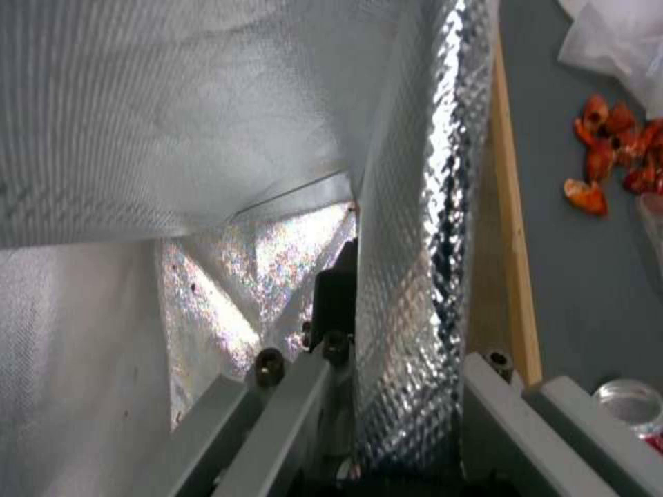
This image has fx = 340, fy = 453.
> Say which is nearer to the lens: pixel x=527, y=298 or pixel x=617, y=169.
Looks like pixel x=527, y=298.
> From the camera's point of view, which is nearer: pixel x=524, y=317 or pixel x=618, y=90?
Pixel x=524, y=317 is closer.
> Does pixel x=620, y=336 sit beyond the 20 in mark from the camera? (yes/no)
no
